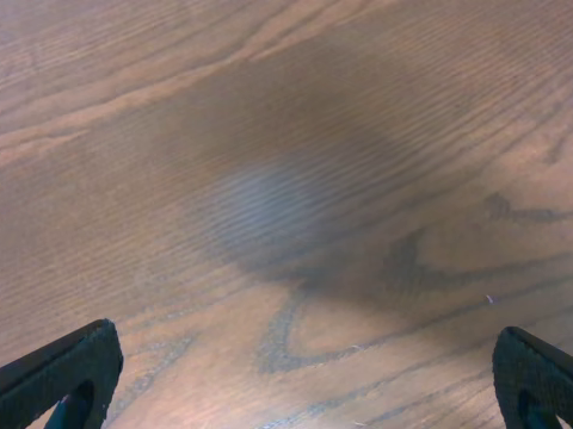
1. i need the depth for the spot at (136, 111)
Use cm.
30.6 cm
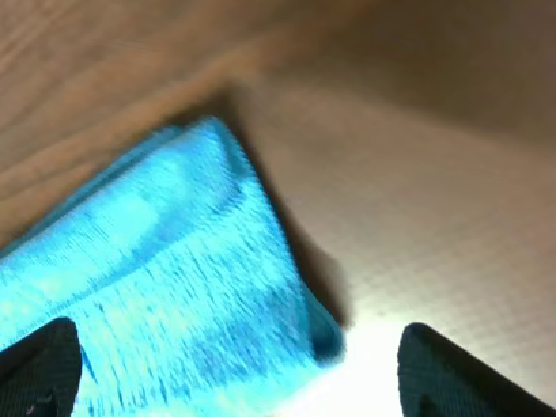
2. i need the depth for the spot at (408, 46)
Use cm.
16.0 cm
